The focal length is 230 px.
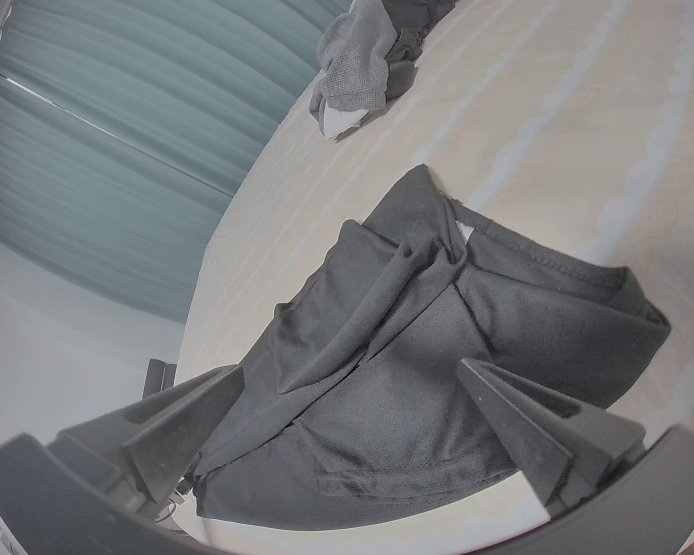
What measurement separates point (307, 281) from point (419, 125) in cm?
19.7

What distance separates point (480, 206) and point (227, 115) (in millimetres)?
1501

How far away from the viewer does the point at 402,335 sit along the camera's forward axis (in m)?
0.14

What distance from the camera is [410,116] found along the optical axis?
216mm

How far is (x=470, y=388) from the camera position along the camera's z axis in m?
0.08

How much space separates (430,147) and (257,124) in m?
1.39

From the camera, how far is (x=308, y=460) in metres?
0.16

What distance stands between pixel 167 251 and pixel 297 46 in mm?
1726

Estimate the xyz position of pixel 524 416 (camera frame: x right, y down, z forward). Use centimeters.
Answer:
(5.0, 4.1, 5.2)

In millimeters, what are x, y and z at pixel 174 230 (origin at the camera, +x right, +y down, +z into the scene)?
(-1287, -322, 1484)

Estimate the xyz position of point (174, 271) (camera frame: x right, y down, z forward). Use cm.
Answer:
(-148.2, -2.1, 173.7)

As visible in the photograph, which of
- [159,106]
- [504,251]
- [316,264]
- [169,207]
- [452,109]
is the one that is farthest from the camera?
[169,207]

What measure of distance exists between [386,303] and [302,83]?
1468mm

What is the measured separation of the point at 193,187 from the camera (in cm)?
131.0

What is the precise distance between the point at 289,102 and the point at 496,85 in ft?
4.53

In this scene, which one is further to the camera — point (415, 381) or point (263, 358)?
point (263, 358)

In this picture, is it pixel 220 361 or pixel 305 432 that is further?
pixel 220 361

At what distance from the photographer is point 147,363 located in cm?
171.1

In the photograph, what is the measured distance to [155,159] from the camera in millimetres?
1094

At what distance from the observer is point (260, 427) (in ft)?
0.67

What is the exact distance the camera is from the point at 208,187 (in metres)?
1.35

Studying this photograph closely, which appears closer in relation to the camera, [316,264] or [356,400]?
[356,400]

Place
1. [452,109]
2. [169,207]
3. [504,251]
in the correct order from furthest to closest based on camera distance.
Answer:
[169,207] > [452,109] > [504,251]
